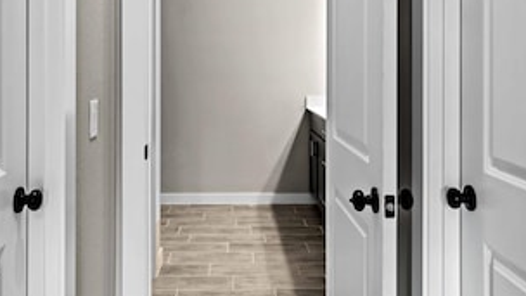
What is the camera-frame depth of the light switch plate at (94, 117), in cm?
221.0
